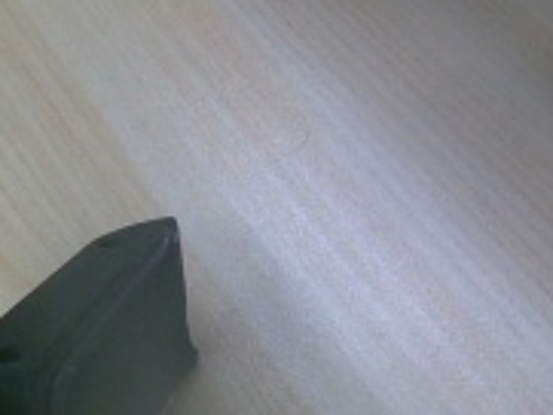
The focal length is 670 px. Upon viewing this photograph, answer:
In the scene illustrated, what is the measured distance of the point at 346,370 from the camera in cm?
10.0

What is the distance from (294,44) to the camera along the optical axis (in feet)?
0.438

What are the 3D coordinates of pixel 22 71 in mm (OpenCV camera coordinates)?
(-49, -27, 141)

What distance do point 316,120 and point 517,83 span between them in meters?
0.039

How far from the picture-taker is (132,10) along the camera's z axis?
0.474 feet

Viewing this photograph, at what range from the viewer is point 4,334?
67 mm

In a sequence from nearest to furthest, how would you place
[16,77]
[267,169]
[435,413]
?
[435,413]
[267,169]
[16,77]

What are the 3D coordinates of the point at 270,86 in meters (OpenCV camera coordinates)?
(-0.001, -0.023, 0.129)

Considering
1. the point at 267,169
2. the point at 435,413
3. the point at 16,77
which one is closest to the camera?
the point at 435,413

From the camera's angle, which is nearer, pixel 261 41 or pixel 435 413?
pixel 435 413

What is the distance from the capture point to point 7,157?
0.130 metres

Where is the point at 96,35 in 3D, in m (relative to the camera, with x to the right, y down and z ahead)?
(-0.035, -0.035, 0.143)

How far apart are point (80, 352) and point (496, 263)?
66 millimetres

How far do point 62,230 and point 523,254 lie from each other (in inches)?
3.07

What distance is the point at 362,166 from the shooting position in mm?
117

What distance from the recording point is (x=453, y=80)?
0.403 feet

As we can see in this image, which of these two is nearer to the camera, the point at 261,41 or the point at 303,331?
the point at 303,331

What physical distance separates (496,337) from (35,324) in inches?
2.53

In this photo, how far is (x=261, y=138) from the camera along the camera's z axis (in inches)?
4.86

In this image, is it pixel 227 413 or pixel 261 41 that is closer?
pixel 227 413

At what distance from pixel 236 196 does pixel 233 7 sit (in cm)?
4.6

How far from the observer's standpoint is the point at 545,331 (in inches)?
3.81

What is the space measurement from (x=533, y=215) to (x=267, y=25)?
0.217ft
